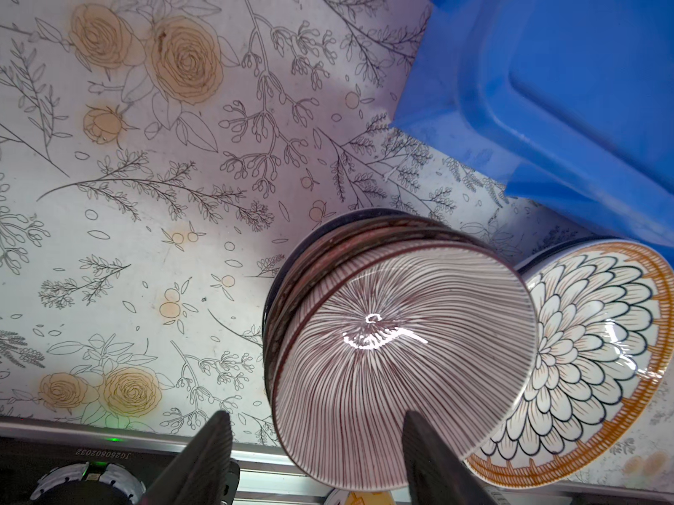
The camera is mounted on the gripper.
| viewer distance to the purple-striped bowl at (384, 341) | 0.171m |
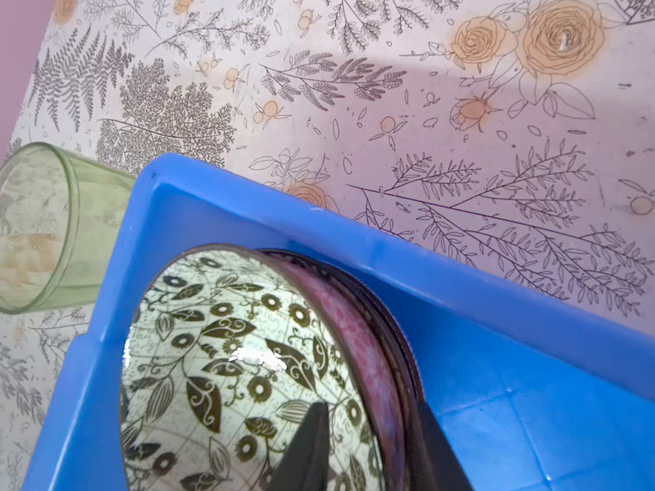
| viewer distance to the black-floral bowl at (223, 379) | 0.158m |
